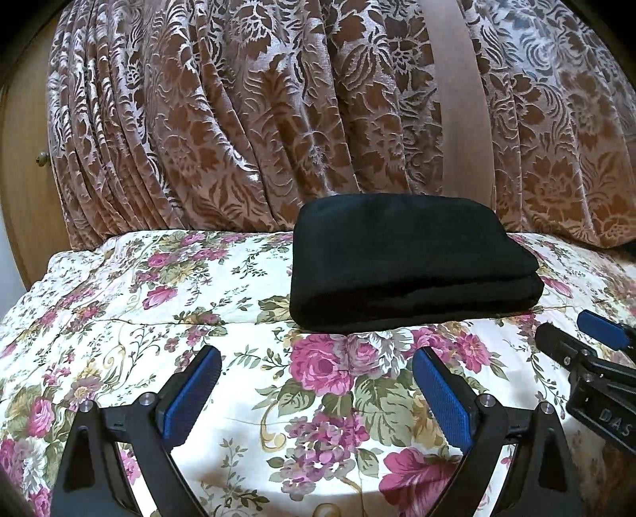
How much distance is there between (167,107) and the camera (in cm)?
32.0

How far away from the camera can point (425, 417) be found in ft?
0.43

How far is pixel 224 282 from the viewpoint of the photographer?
0.30m

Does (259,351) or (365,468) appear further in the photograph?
(259,351)

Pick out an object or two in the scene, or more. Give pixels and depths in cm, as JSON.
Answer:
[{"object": "bare floral bedspread", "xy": [119, 302], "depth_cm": 28.0}, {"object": "brown patterned curtain", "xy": [222, 119], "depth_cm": 35.2}, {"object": "black pants", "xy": [405, 263], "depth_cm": 20.5}]

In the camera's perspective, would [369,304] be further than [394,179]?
No

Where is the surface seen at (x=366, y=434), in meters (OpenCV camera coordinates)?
(0.031, 0.098, 0.128)

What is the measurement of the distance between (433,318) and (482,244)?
0.11m

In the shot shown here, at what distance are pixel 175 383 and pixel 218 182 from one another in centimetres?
43.2

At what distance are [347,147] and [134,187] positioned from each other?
47.4cm

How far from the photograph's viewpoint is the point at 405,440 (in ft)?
0.39

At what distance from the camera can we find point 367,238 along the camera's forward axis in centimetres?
23.8

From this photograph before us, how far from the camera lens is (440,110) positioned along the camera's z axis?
1.057 feet

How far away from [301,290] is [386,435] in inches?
4.85

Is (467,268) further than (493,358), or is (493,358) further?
(467,268)

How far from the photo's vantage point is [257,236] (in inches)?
17.93

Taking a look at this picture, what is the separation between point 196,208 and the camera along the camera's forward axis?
1.571 feet

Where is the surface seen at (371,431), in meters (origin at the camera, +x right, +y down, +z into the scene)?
(0.035, 0.097, 0.129)
